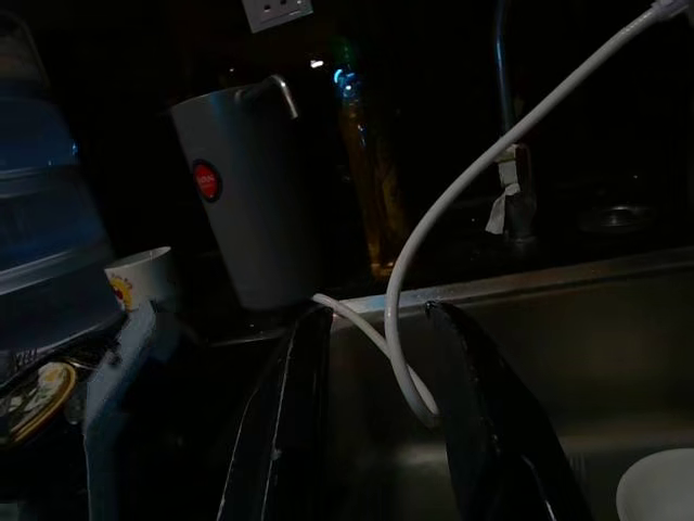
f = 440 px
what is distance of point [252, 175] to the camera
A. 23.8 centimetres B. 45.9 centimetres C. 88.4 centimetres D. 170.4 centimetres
B
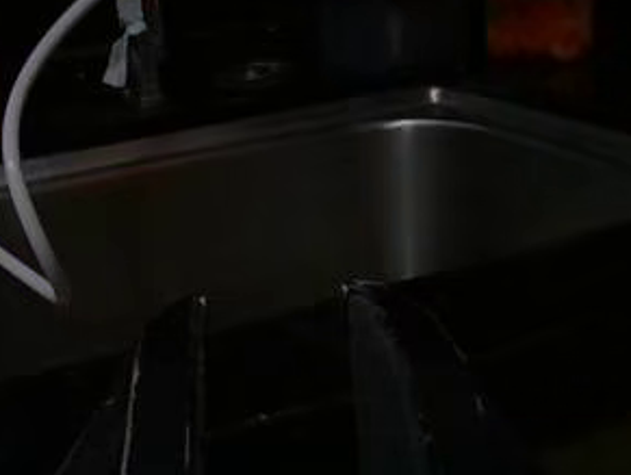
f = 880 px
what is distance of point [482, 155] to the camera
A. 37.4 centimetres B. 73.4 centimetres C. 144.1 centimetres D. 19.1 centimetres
B
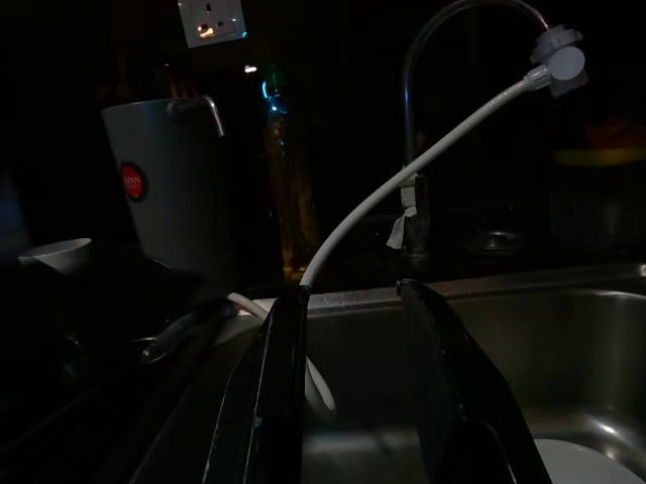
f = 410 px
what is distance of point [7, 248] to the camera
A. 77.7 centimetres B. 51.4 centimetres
B
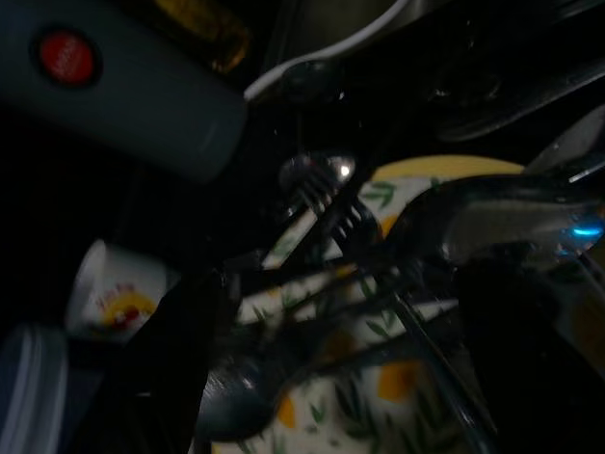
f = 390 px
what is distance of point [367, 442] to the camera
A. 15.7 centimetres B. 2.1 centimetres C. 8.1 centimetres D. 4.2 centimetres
A
